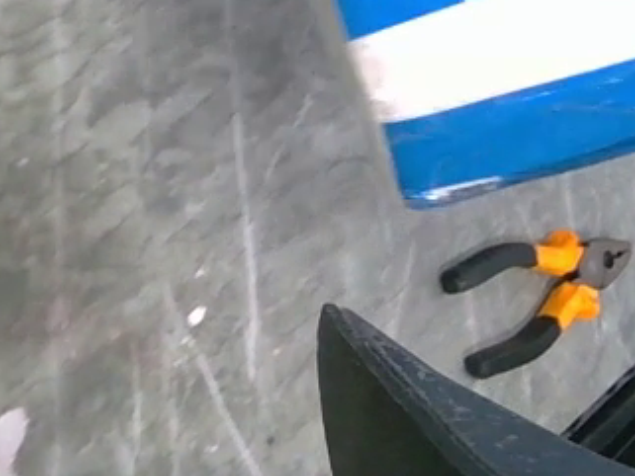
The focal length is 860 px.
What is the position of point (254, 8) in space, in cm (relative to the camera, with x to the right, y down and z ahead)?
(-2.6, -9.3, 34.4)

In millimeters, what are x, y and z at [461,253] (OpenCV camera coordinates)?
(64, 7, 408)

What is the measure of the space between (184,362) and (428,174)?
0.441 feet

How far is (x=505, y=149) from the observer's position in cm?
19.1

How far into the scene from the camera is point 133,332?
0.930ft

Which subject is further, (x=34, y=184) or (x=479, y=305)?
(x=479, y=305)

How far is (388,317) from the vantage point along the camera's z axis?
369 millimetres

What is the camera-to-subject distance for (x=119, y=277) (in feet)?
0.927

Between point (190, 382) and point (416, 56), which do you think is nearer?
point (416, 56)

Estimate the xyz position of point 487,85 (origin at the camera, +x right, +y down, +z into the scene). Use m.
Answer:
(0.034, -0.031, 0.184)

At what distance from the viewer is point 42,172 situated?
0.269 metres

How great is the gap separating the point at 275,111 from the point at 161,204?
0.070 metres

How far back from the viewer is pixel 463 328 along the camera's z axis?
15.78 inches

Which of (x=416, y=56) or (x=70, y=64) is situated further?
(x=70, y=64)

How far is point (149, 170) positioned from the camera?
11.72 inches

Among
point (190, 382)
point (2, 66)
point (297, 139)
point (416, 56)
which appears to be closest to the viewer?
point (416, 56)

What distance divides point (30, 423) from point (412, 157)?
145 millimetres

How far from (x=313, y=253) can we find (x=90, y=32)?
12.3 cm

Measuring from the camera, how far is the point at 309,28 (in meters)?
0.365

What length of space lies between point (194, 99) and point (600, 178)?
27.1cm

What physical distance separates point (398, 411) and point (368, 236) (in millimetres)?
265

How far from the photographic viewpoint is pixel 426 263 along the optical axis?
1.279 feet

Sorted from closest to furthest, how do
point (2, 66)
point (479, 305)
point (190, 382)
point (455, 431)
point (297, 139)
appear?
point (455, 431) → point (2, 66) → point (190, 382) → point (297, 139) → point (479, 305)
